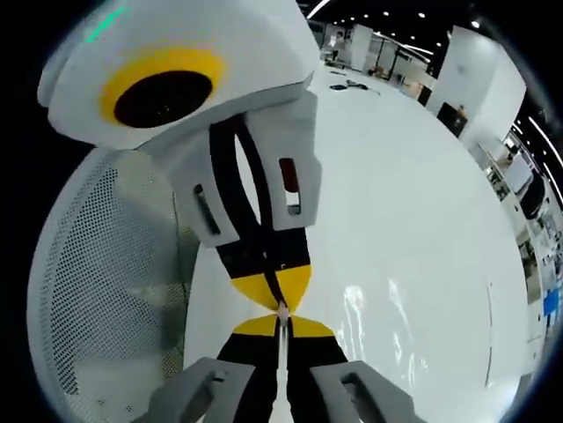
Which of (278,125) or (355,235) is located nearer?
(278,125)

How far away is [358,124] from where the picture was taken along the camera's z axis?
0.43 meters

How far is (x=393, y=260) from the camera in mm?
226

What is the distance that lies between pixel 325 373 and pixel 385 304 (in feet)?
0.62

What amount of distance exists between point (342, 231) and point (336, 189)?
7.6 cm

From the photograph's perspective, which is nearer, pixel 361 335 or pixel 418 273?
pixel 361 335

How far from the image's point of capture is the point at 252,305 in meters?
0.19

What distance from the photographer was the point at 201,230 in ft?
0.30

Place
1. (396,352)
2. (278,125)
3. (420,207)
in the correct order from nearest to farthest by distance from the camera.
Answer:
1. (278,125)
2. (396,352)
3. (420,207)

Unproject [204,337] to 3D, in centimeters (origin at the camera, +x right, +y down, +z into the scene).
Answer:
(-8.3, 12.0, 16.0)

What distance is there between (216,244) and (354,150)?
1.186 ft

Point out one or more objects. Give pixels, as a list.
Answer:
- thin clear zip bag (377, 317)

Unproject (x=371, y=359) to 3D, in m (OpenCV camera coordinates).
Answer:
(0.106, 0.157, 0.158)

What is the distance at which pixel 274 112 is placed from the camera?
0.205 feet

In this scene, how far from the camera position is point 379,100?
2.053 feet

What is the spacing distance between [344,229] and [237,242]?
0.18 metres

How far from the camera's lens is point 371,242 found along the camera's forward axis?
9.40 inches

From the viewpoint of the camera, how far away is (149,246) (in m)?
0.17
